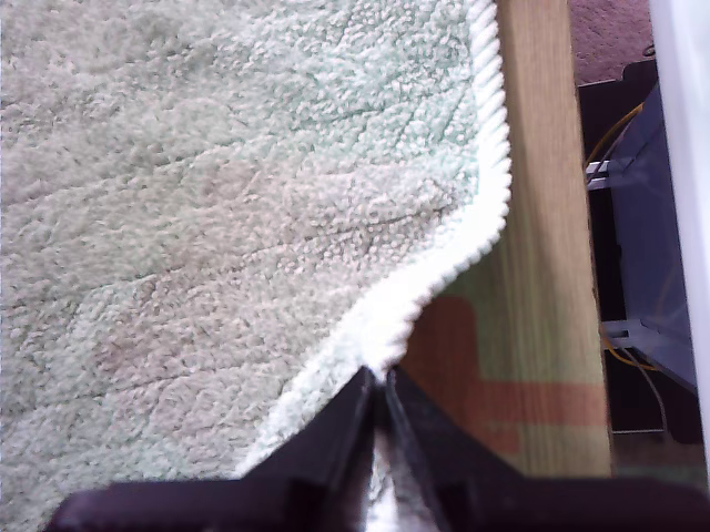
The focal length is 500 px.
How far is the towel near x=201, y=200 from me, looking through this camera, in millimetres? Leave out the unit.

189

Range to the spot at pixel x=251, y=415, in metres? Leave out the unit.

0.182

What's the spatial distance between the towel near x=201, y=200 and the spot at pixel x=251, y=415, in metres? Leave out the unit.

0.082

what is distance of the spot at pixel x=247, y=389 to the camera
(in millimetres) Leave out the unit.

182

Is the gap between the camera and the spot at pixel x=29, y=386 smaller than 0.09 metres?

no

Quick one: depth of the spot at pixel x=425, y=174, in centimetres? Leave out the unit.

17.3

